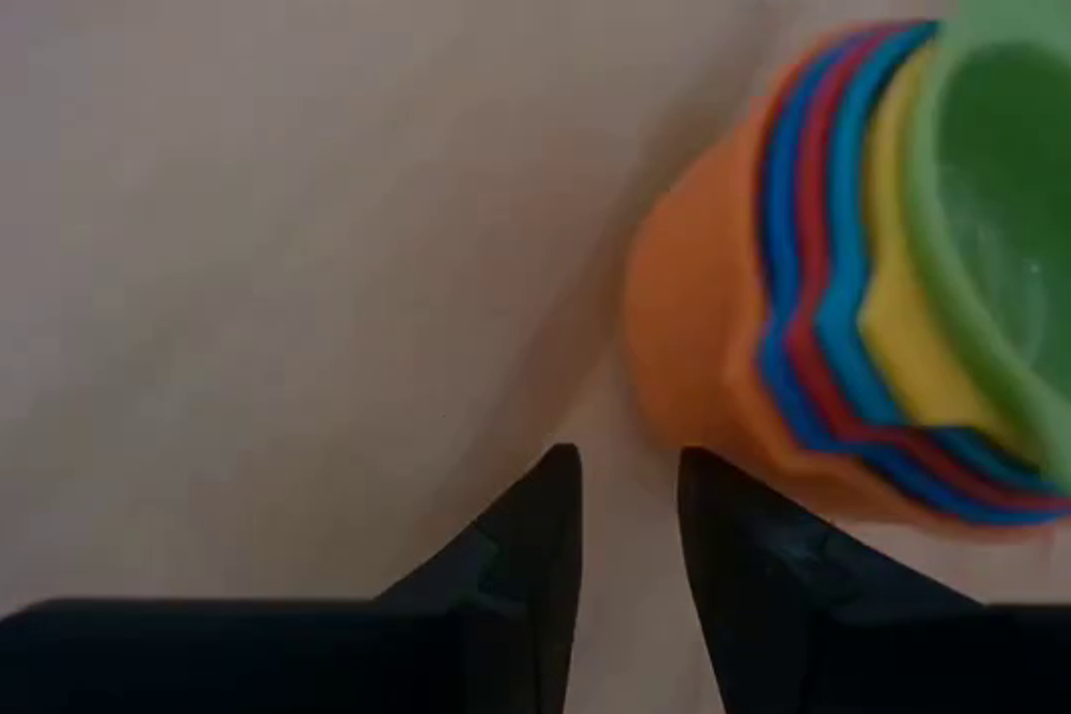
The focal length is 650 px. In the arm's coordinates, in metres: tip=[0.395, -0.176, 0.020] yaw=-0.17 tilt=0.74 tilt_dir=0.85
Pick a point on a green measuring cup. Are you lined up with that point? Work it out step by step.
Green measuring cup: pixel (1057, 197)
Spot straight below the gripper: (583, 490)
Offset right in the image ≈ 0.054 m
Offset up in the image ≈ 0.044 m
Image right, in the arm's axes = (cos(yaw), sin(yaw)) = (cos(-0.17), sin(-0.17)) = (0.986, -0.169)
Image up, in the arm's axes = (-sin(yaw), cos(yaw)) = (0.169, 0.986)
Move = offset right · image right + offset up · image up = 0.054 · (0.986, -0.169) + 0.044 · (0.169, 0.986) = (0.061, 0.034) m
New position = tip + move = (0.395, -0.176) + (0.061, 0.034) = (0.456, -0.142) m
Distance to move = √(0.061² + 0.034²) = 0.070 m
Lined up (within 0.02 m)? 0.070 ≥ 0.02, so no
